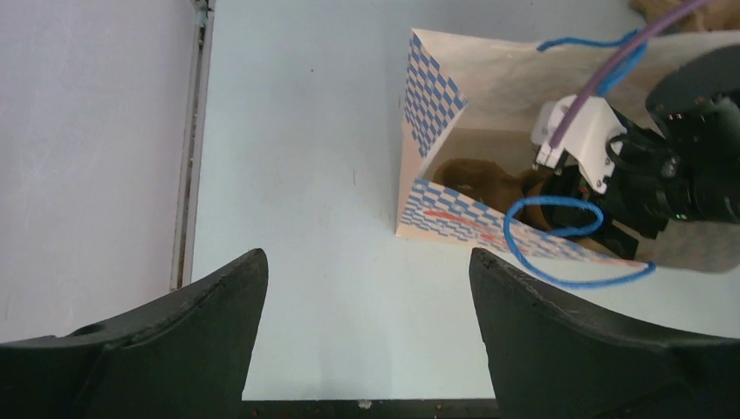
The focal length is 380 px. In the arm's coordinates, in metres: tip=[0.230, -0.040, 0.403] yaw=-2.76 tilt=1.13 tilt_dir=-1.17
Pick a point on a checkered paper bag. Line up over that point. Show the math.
Checkered paper bag: pixel (482, 82)
Spot straight below the gripper: (387, 291)
Offset right in the image ≈ 0.106 m
Offset up in the image ≈ 0.203 m
Image right, in the arm's axes = (cos(yaw), sin(yaw)) = (cos(-2.76), sin(-2.76)) = (-0.928, -0.372)
Image up, in the arm's axes = (-sin(yaw), cos(yaw)) = (0.372, -0.928)
Move = offset right · image right + offset up · image up = 0.106 · (-0.928, -0.372) + 0.203 · (0.372, -0.928) = (-0.023, -0.228) m
Target = tip + move = (0.230, -0.040) + (-0.023, -0.228) = (0.207, -0.268) m
Length of the move = √((-0.023)² + (-0.228)²) = 0.229 m
Lined up to begin with (within 0.02 m)? 0.229 ≥ 0.02, so no
